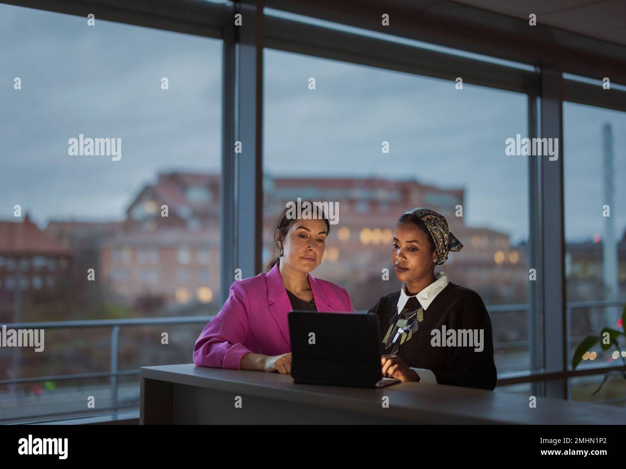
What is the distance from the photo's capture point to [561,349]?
465 cm

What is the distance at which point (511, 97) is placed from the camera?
486 centimetres

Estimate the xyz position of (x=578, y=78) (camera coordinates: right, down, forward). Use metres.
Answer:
(2.15, -1.27, 5.10)

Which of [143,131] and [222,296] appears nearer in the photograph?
[222,296]

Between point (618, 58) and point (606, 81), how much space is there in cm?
26

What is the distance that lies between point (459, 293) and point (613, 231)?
4440 mm

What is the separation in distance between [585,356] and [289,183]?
2680mm

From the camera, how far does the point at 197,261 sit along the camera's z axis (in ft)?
16.1

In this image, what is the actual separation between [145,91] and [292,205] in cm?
176

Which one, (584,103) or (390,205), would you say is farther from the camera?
(390,205)

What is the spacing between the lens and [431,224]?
2.06 m

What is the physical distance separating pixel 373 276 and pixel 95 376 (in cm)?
505

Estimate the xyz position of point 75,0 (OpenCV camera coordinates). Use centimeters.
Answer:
(-121, -120, 320)

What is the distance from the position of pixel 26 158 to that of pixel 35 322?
902mm

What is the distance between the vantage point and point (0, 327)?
3.08 m

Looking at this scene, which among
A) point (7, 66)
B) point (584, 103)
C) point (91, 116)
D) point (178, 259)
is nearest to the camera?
point (7, 66)

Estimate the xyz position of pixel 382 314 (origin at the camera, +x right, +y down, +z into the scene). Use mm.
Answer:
(245, 280, 2199)

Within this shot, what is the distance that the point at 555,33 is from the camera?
14.2ft

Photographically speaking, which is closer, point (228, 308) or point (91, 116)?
point (228, 308)

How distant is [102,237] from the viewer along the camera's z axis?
6.97 metres

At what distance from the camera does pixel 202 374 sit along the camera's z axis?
1921 millimetres

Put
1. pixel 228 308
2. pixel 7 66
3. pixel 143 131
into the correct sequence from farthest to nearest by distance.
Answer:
pixel 143 131 → pixel 7 66 → pixel 228 308

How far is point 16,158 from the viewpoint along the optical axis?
327 centimetres
